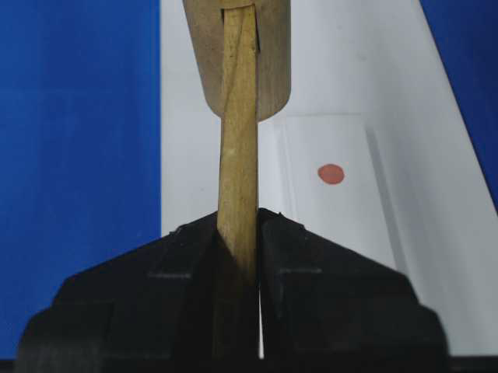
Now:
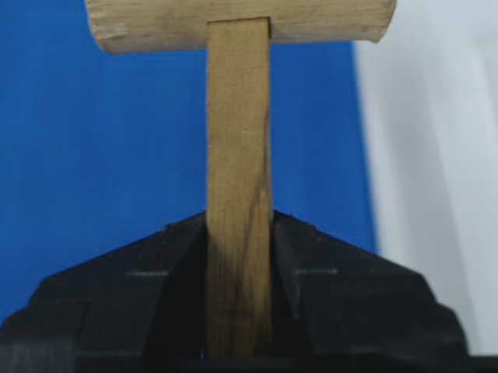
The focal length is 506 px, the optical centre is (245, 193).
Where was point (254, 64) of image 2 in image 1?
moved
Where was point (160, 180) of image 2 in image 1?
out of view
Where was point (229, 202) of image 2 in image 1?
moved
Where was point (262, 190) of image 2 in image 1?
moved
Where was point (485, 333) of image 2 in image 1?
out of view
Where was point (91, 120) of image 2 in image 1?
out of view
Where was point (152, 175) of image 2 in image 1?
out of view
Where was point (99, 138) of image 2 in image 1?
out of view
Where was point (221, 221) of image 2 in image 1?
moved
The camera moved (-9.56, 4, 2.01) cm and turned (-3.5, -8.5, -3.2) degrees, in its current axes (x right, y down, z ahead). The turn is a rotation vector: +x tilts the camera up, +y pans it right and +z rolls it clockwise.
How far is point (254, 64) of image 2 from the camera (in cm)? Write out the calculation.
Same point in image 1: it moved, so can't triangulate
Depth ≈ 13.1 cm
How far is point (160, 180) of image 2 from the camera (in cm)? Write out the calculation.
Same point in image 1: out of view, so can't triangulate
Depth ≈ 30.1 cm
